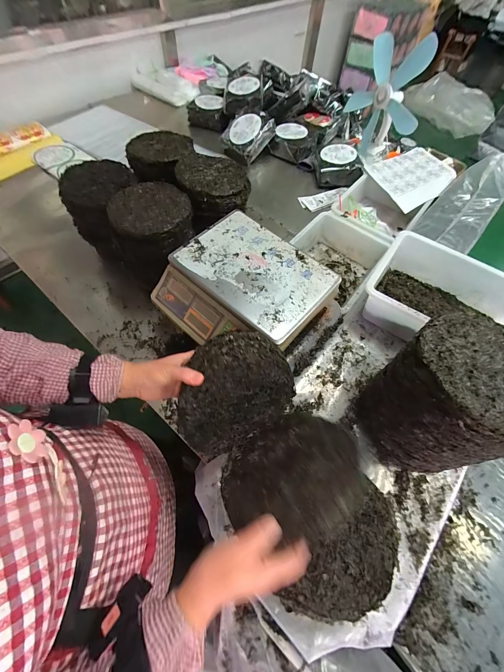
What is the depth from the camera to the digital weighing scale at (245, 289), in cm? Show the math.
Edge pixels: (177, 249), (301, 331)
Actual span across the view ~ 35.0 cm
Span in the image = sqrt((301 - 177)**2 + (331 - 249)**2) = 149 px
Focal length ~ 270 px
Depth = focal length * actual span / span in the image = 270 * 35.0 / 149 = 63.4 cm
